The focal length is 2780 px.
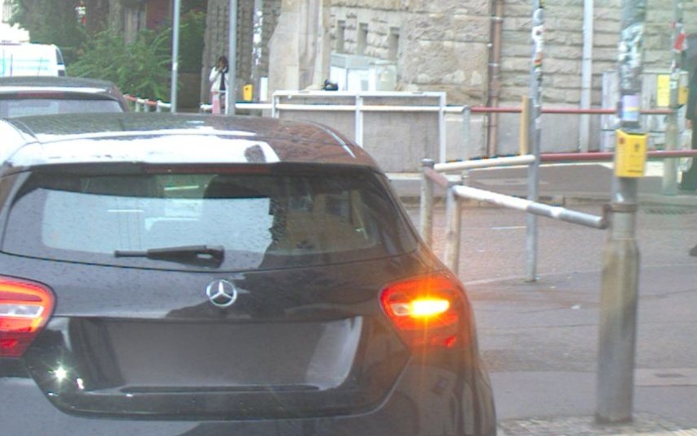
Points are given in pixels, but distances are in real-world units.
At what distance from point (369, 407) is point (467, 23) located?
30.3 metres

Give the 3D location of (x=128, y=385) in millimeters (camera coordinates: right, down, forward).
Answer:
(-595, 451, 7555)

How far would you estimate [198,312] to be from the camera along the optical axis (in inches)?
296

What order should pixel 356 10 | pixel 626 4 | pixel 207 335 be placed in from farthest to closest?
1. pixel 356 10
2. pixel 626 4
3. pixel 207 335

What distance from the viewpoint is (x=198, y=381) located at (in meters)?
7.54

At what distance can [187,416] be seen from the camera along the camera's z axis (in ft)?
24.7

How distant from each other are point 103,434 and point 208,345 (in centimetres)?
38

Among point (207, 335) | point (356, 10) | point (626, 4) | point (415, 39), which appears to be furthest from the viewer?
point (356, 10)

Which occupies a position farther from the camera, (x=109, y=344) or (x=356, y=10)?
(x=356, y=10)

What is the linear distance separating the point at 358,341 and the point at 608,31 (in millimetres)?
30700

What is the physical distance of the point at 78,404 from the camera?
7.51 meters

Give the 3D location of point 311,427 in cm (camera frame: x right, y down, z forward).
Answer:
(-10, 57, 759)

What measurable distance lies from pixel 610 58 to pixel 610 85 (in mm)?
372

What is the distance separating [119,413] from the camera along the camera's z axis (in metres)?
7.53

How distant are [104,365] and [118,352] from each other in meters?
0.06

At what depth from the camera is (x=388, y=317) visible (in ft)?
25.0

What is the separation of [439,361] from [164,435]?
2.63 feet

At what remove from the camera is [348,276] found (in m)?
7.62

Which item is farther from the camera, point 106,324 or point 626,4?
point 626,4

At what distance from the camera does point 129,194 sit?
767 cm

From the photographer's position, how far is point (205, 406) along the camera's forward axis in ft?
24.8

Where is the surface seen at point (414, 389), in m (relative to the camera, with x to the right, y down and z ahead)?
(0.18, 0.47, 7.71)

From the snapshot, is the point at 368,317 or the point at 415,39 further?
the point at 415,39
